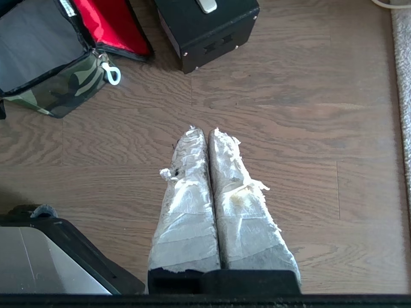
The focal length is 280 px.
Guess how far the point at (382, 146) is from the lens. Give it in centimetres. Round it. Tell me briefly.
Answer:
Estimated at 64 centimetres.
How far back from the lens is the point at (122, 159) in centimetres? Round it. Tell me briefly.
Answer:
Maybe 62 centimetres.
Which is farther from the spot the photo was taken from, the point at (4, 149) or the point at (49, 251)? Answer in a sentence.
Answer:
The point at (4, 149) is further.
